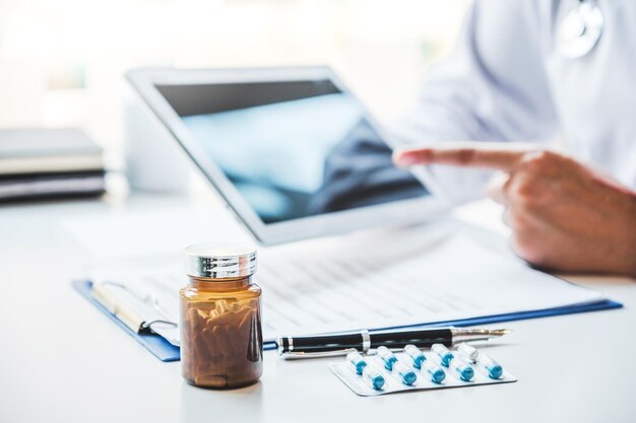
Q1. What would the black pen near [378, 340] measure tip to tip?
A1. 0.132m

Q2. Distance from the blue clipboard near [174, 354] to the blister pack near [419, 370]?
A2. 0.142m

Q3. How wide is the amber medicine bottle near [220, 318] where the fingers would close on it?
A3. 0.042m

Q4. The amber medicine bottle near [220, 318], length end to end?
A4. 0.076m

